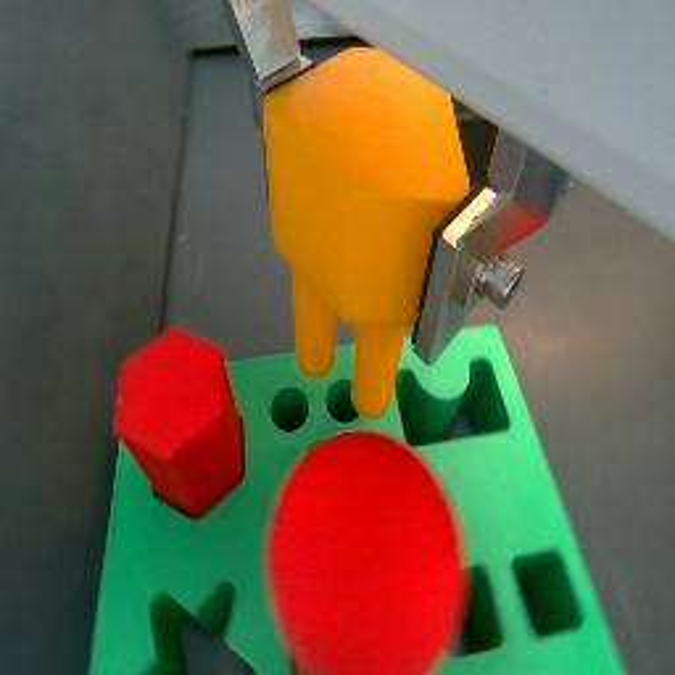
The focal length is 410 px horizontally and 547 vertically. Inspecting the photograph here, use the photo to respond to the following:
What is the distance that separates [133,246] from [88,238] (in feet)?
0.113

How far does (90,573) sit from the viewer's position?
217 mm

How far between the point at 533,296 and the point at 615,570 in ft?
0.535

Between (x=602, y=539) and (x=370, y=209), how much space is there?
9.60 inches

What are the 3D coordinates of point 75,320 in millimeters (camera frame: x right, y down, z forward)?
(-162, -10, 261)

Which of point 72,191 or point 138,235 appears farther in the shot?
point 138,235

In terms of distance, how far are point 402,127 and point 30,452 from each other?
220 mm

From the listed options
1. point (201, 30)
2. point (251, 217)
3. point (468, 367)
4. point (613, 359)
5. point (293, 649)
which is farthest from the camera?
point (201, 30)

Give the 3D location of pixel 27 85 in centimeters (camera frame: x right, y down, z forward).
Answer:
(-21.7, -13.7, 29.4)

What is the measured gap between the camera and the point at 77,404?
24.3cm

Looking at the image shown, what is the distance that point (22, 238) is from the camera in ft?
0.826

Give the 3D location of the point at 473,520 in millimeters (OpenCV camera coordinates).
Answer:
(73, 68, 208)

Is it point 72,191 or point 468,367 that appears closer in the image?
point 468,367

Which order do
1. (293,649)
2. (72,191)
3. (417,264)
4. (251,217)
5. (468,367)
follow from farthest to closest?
(251,217)
(72,191)
(468,367)
(417,264)
(293,649)

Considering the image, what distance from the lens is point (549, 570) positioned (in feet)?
0.686

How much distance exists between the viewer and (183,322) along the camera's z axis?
12.74 inches

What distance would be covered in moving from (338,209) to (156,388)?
113 millimetres

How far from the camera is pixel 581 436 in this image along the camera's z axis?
0.935 ft

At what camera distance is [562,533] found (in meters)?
0.205

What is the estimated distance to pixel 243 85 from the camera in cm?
48.1

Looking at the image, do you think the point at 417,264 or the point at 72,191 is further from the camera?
the point at 72,191

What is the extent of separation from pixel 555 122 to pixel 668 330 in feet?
1.171

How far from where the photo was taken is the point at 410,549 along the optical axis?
4.05 inches
